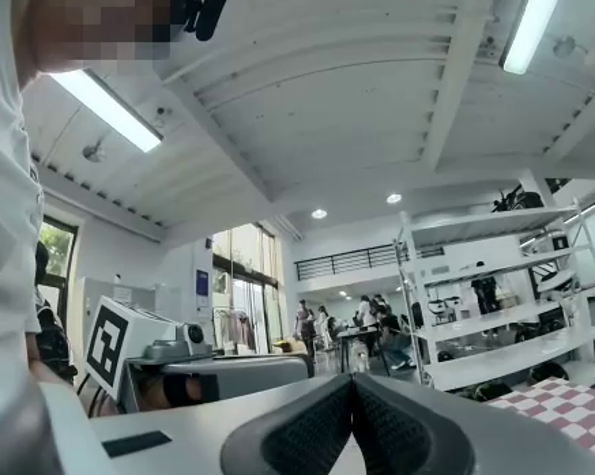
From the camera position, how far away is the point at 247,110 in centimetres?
166.2

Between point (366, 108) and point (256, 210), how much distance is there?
1.685m

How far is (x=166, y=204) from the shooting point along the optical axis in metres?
2.703

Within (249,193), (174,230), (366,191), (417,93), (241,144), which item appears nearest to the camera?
(417,93)

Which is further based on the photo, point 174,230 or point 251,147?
point 174,230

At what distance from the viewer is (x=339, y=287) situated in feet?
22.734

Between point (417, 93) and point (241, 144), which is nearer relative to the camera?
point (417, 93)

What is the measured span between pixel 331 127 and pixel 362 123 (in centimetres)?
29.0

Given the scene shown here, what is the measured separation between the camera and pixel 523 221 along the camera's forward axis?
1.229 m

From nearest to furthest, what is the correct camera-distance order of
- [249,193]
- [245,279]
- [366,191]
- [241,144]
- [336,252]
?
[241,144] → [366,191] → [249,193] → [245,279] → [336,252]

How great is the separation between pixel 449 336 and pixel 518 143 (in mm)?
2590

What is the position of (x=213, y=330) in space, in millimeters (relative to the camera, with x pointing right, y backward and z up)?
(-1659, -3657, -1664)

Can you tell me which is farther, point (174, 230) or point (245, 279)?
point (245, 279)

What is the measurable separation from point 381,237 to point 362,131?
5.739 m

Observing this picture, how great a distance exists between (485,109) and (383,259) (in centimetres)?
593.0

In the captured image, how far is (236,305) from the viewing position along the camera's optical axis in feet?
16.425

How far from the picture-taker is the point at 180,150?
1.939 meters

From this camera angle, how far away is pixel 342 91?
150.2cm

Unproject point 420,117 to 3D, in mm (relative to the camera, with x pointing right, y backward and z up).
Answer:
(1070, -1629, 1191)

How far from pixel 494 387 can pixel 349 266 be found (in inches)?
240.03

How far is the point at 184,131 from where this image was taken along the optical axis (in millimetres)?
1751

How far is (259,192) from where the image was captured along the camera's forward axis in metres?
2.396

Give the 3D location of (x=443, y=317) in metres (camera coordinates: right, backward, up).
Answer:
(3.901, -4.352, -2.125)
